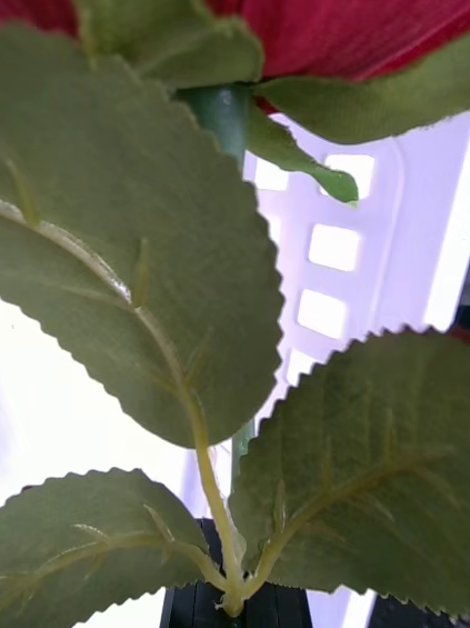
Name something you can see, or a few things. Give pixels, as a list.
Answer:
- red flower (345, 0)

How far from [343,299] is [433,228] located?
3.9cm

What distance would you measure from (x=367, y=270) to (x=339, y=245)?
1.5 cm

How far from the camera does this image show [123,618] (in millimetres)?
236

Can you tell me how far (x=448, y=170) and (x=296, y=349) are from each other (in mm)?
83

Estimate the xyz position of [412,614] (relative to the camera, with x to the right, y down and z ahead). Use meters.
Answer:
(0.147, 0.249, 0.361)

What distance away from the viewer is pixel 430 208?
0.436 ft

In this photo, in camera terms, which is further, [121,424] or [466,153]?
[121,424]

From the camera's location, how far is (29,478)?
0.183 meters

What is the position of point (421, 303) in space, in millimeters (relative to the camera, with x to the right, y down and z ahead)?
(58, -3, 135)

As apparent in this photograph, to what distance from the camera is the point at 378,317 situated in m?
0.147

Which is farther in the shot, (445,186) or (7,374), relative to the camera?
(7,374)

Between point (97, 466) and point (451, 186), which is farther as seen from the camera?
point (97, 466)

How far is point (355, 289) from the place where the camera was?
154 millimetres

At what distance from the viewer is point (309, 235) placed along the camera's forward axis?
16.8cm

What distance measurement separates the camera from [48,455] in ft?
0.606

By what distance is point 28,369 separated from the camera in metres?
0.170
